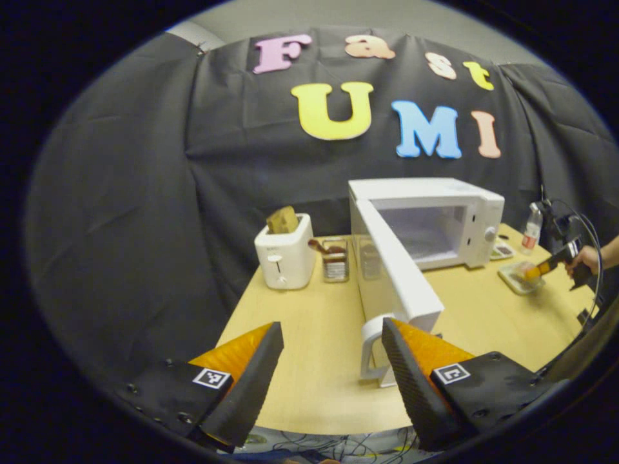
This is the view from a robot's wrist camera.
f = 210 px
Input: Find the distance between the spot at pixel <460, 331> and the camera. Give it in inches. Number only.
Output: 12.1
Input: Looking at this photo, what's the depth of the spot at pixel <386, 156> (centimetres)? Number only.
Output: 76.9
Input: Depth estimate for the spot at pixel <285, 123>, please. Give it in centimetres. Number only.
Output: 70.8
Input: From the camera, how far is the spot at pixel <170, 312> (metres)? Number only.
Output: 0.567
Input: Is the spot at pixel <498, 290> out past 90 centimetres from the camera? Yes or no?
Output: no
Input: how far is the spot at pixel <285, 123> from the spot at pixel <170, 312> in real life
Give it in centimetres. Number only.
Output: 91.8
